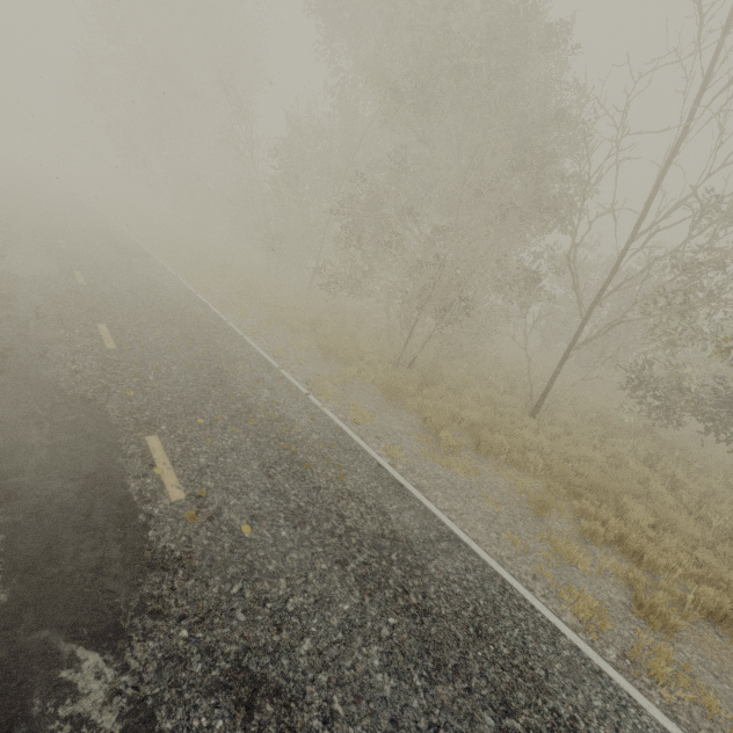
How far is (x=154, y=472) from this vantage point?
5144 mm

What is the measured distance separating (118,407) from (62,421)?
80 centimetres

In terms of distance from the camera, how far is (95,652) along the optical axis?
3130 mm

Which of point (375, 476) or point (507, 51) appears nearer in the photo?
point (375, 476)

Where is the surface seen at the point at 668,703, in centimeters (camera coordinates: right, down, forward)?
(355, 396, 437)

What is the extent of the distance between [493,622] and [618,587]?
3.00 m

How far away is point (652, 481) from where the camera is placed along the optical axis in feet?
30.2

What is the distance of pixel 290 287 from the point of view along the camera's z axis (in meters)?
21.0

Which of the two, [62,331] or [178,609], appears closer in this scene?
[178,609]

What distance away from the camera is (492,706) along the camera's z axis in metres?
3.63

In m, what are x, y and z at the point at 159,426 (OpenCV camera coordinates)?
(-3.41, 0.98, 6.10)

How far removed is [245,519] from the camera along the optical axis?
485cm

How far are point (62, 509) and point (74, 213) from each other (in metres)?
25.3

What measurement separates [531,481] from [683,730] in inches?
181

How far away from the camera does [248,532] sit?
4.65 m

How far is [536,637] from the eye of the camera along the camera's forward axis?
14.9ft

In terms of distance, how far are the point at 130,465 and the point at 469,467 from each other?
6273 millimetres

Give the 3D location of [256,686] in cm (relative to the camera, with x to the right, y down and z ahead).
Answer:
(-95, 277, 322)

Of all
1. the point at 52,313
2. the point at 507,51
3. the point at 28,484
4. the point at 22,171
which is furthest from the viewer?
the point at 22,171

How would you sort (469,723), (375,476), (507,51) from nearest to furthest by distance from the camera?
(469,723), (375,476), (507,51)

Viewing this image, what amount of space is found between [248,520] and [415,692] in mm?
2641

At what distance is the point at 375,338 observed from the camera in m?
16.1
